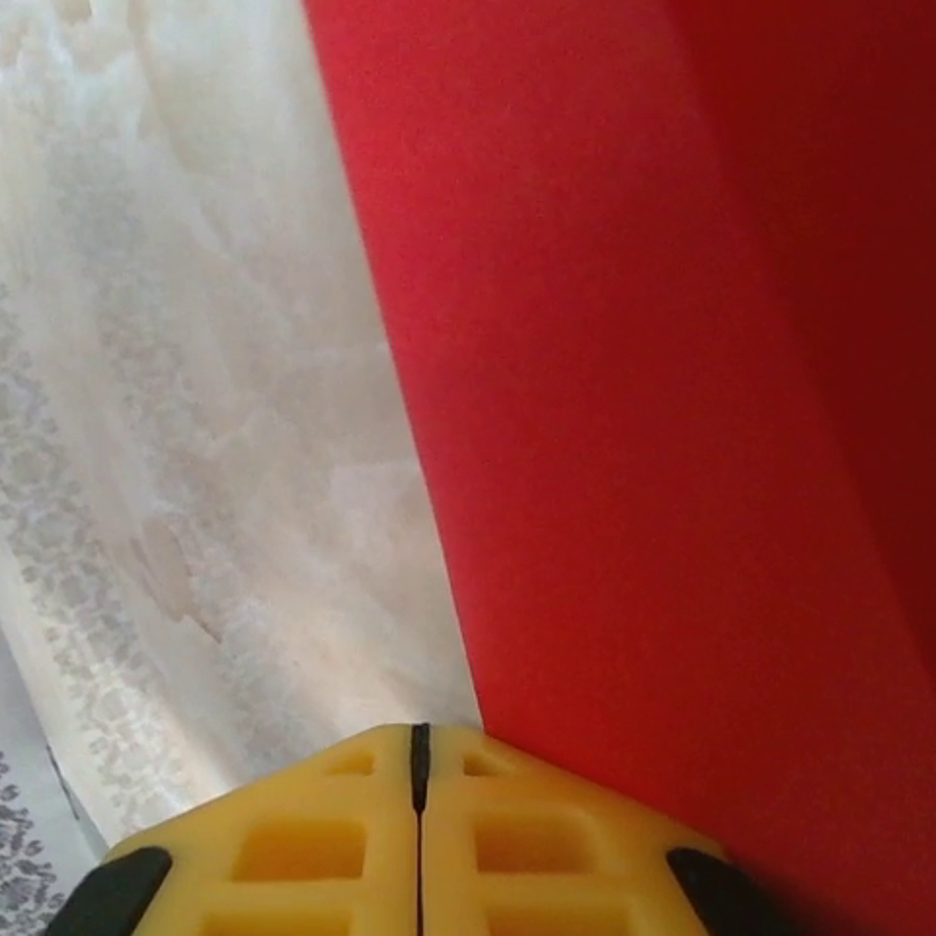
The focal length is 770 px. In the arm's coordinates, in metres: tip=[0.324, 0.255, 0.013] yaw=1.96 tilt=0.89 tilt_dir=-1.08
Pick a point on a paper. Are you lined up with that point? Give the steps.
Paper: at (673, 390)
Going straight down, the gripper lands at: (452, 747)
Gap right in the image: about 0.021 m
Gap up in the image: about 0.056 m
Image right, in the arm's axes = (cos(yaw), sin(yaw)) = (cos(1.96), sin(1.96)) = (-0.379, 0.925)
Image up, in the arm's axes = (-sin(yaw), cos(yaw)) = (-0.925, -0.379)
Move = gap right * image right + gap up * image up = 0.021 * (-0.379, 0.925) + 0.056 * (-0.925, -0.379) = (-0.060, -0.002) m
Goal = tip + move = (0.324, 0.255) + (-0.060, -0.002) = (0.264, 0.253) m
Length of the move = sqrt((-0.060)^2 + (-0.002)^2) = 0.060 m
Lined up (within 0.02 m)? 0.060 >= 0.02, so no
